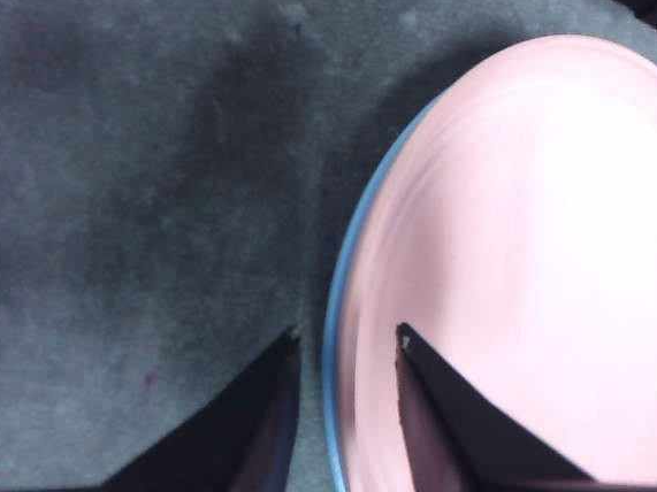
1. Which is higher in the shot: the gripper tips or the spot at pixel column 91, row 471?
the gripper tips
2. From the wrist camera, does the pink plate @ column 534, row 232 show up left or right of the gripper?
right
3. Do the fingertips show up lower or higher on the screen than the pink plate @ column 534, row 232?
lower
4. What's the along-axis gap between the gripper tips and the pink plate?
74 mm
